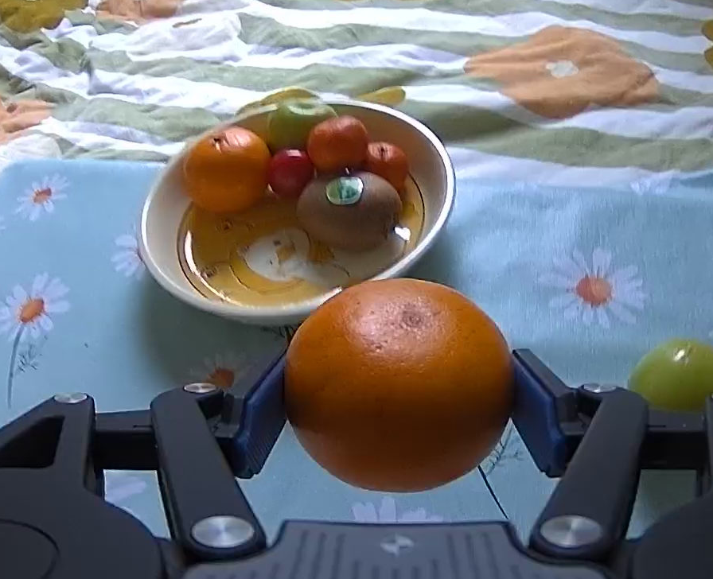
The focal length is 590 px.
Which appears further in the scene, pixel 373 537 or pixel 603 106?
pixel 603 106

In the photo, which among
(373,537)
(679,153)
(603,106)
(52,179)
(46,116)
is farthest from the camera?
(46,116)

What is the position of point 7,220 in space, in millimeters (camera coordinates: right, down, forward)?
(-295, -49, 435)

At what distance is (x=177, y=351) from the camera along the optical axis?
334mm

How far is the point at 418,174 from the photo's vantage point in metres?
0.384

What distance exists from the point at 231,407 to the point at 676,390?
0.205 m

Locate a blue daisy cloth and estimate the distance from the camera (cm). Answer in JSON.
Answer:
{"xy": [626, 240], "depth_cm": 34.5}

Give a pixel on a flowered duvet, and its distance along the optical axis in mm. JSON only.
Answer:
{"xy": [467, 17], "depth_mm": 937}

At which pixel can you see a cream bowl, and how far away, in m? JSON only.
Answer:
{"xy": [435, 208], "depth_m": 0.351}

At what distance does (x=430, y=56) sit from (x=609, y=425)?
871mm

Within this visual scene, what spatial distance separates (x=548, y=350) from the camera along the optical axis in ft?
0.998

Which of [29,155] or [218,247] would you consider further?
[29,155]

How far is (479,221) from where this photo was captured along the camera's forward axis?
1.226 feet

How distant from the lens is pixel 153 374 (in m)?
0.324

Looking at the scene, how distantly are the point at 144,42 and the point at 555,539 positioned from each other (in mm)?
1175

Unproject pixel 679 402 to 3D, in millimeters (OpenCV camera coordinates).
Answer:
(139, 53, 229)

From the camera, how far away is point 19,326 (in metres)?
0.358

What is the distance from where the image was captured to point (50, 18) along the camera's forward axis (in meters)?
1.093

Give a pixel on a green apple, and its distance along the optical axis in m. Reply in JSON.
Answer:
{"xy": [683, 373], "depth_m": 0.231}

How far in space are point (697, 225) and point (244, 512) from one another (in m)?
0.372

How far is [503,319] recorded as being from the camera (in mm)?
322
